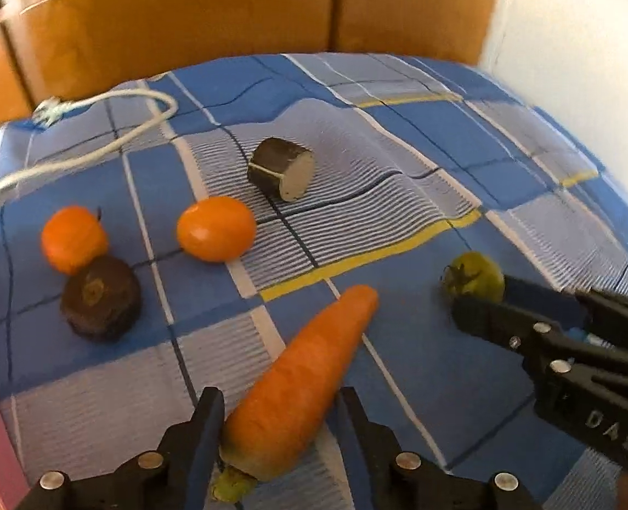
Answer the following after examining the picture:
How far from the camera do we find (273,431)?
0.09 metres

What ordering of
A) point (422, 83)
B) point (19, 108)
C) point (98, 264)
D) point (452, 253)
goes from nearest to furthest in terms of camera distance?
point (98, 264) < point (452, 253) < point (19, 108) < point (422, 83)

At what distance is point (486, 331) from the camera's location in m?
0.13

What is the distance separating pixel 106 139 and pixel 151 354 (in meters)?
0.19

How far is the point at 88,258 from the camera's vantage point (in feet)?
0.46

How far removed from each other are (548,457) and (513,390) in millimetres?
41

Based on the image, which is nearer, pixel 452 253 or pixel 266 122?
pixel 452 253

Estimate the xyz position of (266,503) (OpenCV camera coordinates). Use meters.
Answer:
(-0.015, 0.089, 0.097)

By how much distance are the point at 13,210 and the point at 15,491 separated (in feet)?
0.57

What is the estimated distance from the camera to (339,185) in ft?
0.70

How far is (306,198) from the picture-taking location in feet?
0.67

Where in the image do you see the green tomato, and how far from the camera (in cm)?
(471, 276), 15.0 cm

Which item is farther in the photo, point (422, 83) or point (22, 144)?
point (422, 83)

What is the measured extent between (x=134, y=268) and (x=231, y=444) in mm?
110

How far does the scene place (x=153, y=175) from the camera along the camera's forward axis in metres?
0.19

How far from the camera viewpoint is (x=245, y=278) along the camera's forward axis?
0.16 m

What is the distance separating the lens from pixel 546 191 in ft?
0.86

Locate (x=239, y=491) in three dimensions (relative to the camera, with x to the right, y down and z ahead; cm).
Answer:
(-2.4, 8.1, 9.3)
